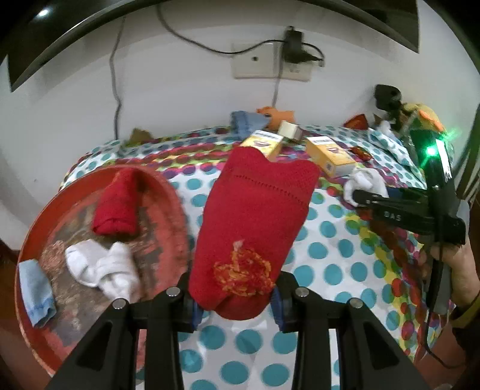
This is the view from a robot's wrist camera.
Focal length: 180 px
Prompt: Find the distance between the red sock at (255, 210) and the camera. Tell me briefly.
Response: That's 0.081 meters.

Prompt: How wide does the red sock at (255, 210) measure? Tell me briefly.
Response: Just about 0.045 meters.

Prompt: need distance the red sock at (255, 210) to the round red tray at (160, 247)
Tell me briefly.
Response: Close to 0.160 meters.

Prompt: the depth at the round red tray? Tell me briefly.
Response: Approximately 0.199 meters.

